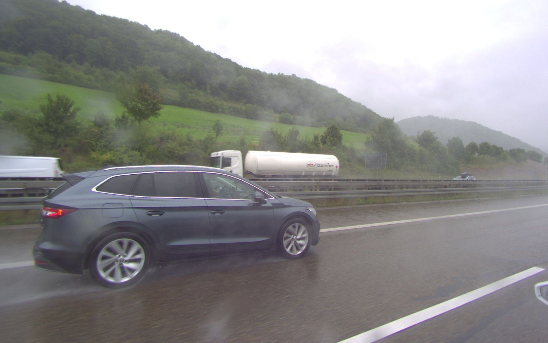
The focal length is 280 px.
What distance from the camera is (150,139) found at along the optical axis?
32.3 m

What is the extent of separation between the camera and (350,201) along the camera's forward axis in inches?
528

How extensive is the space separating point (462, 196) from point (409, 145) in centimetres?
4420

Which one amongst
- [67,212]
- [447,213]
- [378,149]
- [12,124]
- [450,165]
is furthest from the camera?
[450,165]

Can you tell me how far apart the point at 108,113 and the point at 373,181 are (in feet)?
103

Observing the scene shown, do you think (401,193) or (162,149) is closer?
(401,193)

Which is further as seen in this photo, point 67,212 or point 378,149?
point 378,149

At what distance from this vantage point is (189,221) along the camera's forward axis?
165 inches

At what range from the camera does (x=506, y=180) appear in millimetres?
23207

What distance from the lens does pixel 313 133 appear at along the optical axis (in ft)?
155

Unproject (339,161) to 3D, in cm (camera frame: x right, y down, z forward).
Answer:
(653, -123, 2897)

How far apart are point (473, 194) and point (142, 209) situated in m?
22.4

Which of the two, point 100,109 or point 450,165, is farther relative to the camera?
point 450,165

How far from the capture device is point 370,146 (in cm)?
5444

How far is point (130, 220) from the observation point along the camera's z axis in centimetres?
369

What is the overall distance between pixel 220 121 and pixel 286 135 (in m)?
10.4

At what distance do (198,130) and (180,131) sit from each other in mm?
42403

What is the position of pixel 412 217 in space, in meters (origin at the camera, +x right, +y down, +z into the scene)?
(4.73, 1.46, 9.75)

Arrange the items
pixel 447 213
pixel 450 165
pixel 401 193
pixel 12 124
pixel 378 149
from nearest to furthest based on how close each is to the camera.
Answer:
1. pixel 447 213
2. pixel 401 193
3. pixel 12 124
4. pixel 378 149
5. pixel 450 165

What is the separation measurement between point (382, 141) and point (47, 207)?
5665 cm

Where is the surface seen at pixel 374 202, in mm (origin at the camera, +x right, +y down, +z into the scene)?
(4976, 1411, 14164)

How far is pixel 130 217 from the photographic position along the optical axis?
3.71 metres

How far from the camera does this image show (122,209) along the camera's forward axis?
3613 millimetres
